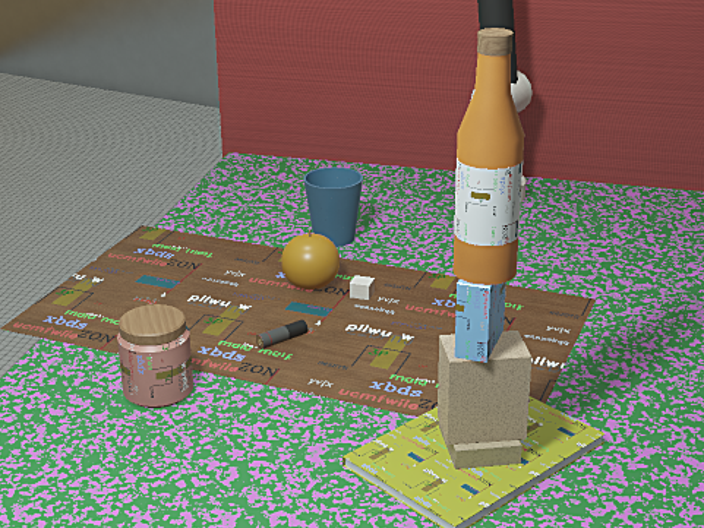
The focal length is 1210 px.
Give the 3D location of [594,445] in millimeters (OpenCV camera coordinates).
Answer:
(252, 188, 1265)

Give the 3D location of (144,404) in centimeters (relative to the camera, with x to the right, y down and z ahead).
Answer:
(-23.0, 15.6, 133.4)

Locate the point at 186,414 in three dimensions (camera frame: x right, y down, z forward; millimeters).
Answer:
(-182, 166, 1329)

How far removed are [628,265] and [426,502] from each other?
62.8cm

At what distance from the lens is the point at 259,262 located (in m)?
1.68

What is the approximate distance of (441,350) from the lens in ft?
3.97

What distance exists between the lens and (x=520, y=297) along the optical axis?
1578 millimetres

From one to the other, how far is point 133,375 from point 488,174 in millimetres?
474

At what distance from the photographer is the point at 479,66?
1.07 m

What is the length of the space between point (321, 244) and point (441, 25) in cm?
50.7

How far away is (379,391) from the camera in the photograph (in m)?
1.37

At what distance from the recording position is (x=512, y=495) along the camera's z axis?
1.19m

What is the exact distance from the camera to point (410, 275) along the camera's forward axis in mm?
1639

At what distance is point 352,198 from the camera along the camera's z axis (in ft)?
5.56

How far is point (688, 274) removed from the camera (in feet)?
5.37
